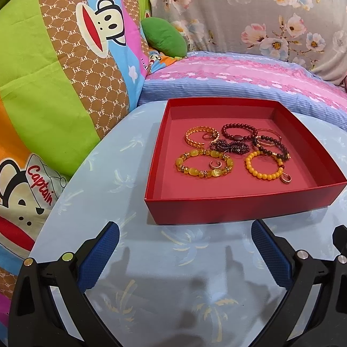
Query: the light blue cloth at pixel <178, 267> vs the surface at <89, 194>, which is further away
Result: The surface at <89, 194>.
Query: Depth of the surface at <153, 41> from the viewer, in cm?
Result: 64.6 centimetres.
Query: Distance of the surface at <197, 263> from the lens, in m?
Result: 0.142 metres.
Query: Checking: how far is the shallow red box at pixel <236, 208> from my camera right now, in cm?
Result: 14.3 centimetres.
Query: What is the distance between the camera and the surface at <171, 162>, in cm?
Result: 24.2 centimetres.
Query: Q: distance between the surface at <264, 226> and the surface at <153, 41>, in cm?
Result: 92.6 centimetres.
